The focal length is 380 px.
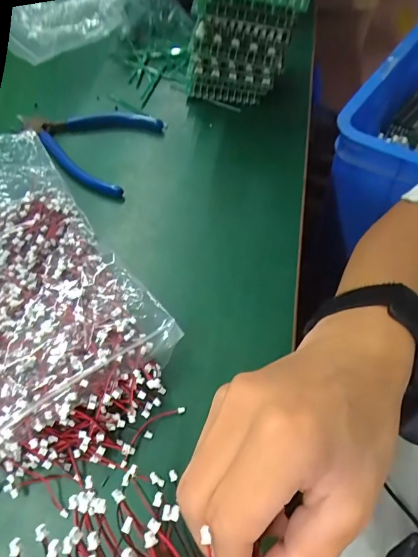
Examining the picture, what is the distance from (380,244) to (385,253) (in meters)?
0.014

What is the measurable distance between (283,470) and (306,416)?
0.064 feet

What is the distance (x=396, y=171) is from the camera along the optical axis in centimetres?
49.7

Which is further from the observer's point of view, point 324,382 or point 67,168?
point 67,168

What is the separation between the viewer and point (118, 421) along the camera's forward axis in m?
0.249

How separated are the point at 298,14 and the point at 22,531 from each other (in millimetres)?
434

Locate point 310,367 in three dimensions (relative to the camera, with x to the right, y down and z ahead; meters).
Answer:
(0.044, 0.038, 0.165)

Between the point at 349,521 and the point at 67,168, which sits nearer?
the point at 349,521

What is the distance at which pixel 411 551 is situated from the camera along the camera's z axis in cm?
20.1

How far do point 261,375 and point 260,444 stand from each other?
0.034 metres

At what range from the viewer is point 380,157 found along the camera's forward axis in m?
0.499

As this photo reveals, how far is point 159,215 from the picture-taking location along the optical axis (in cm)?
34.8

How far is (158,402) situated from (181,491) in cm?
11.0

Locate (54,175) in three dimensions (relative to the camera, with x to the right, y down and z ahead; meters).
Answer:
(-0.137, -0.092, 0.342)

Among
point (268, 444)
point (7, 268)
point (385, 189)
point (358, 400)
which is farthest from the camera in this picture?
point (385, 189)

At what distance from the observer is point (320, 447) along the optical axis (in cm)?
13.5

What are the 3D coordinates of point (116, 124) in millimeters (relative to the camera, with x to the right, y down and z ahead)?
(-96, -161, 400)

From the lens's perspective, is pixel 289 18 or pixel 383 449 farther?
pixel 289 18

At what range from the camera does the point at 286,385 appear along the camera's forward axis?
15.3 centimetres

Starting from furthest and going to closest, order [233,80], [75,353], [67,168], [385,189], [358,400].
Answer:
1. [385,189]
2. [233,80]
3. [67,168]
4. [75,353]
5. [358,400]

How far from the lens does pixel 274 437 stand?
5.25 inches

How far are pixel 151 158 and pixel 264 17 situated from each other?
0.527ft

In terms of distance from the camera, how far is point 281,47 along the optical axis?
372mm
